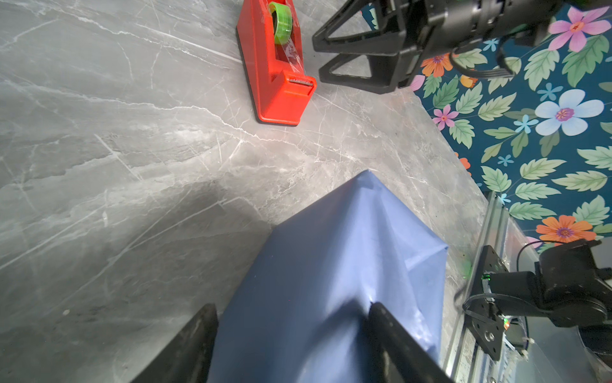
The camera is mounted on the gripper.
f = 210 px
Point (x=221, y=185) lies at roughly 22 cm from the camera.
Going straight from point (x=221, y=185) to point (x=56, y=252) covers 13 cm.
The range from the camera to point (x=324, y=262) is 10 cm.
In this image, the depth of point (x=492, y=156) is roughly 56 cm.
